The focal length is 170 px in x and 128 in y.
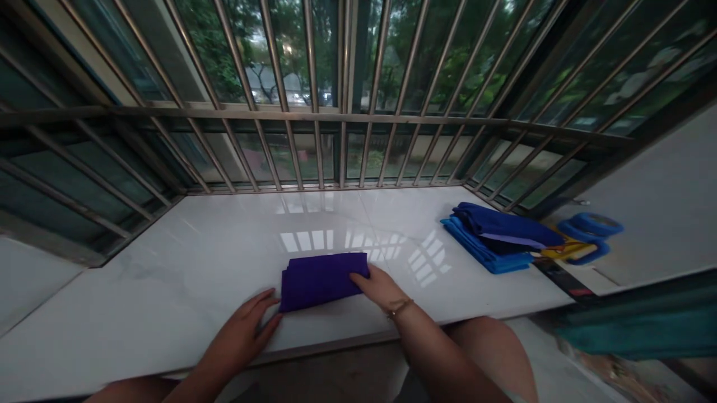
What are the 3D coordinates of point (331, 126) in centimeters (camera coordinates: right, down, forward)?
(-8.3, -34.7, 65.8)

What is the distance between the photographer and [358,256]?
497 mm

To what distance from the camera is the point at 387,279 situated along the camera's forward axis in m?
0.379

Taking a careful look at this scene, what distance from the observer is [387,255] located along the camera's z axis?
1235mm

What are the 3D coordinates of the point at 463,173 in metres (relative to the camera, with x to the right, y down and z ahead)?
(0.655, -0.174, 1.030)

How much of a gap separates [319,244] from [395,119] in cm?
120.9

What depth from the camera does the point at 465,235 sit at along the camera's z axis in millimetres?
587

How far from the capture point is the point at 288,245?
125.6 cm

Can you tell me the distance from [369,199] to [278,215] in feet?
1.753

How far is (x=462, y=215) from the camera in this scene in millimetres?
632

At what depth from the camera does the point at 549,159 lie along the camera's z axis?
0.647 m

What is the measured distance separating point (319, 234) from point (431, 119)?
3.629 feet

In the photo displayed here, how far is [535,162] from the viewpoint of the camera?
68.3 centimetres

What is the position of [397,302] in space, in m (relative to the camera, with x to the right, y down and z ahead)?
(0.083, 0.264, 0.325)

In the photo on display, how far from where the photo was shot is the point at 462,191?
0.982 metres

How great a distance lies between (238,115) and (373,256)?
121.7 centimetres

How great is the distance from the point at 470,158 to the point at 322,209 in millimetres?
937
